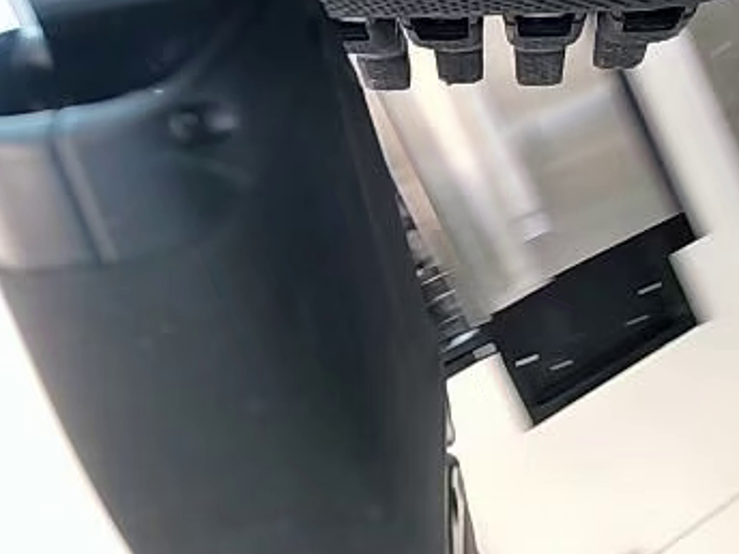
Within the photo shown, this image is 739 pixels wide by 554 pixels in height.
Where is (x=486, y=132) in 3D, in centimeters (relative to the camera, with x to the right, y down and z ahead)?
(10.7, -13.5, 59.1)

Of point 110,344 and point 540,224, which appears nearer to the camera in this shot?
point 110,344

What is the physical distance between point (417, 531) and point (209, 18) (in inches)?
1.96

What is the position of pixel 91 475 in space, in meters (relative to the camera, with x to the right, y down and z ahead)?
(-0.021, 0.015, 0.057)

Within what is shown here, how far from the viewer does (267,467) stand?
57mm

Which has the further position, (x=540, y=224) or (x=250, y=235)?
(x=540, y=224)

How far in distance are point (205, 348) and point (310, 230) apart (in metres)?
0.011

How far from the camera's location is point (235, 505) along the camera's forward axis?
0.189 ft

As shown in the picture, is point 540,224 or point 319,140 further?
point 540,224

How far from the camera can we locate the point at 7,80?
0.051 m

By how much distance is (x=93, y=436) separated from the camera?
0.055 metres

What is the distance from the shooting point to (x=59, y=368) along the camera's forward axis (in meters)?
0.052

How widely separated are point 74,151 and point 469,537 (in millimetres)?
65

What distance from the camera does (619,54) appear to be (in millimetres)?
137

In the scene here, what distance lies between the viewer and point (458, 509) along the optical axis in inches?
3.15

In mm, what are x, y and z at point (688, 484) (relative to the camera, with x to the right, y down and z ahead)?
(484, 318, 974)

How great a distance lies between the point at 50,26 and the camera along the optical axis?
5.0cm

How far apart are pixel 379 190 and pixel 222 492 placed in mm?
28

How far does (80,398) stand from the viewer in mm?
53
